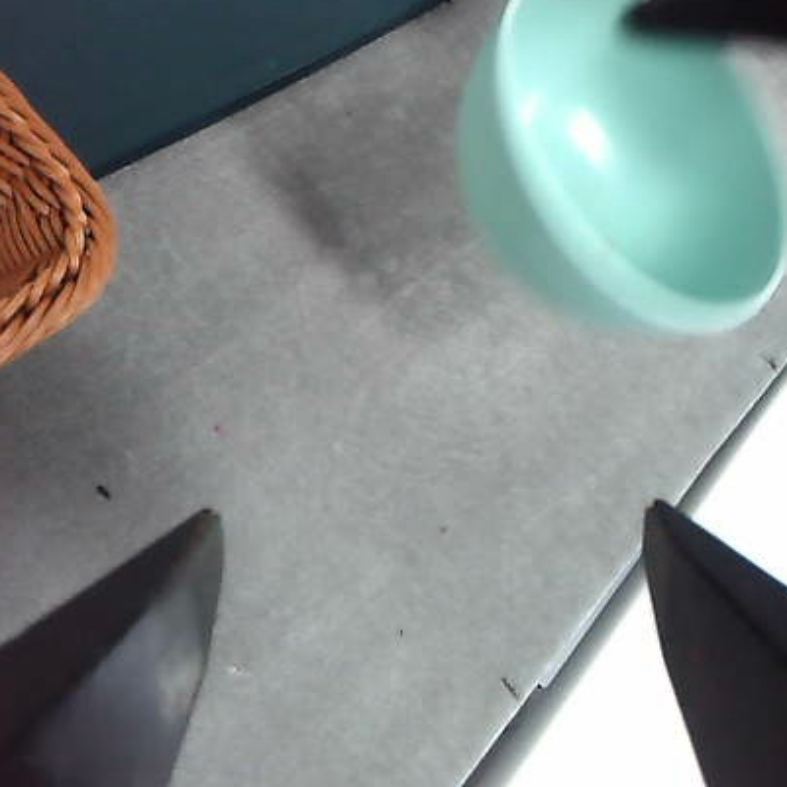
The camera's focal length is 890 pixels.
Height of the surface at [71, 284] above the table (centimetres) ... 6.0
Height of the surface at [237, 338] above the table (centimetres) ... 0.0
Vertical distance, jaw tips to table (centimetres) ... 19.8
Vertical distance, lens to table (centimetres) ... 31.0
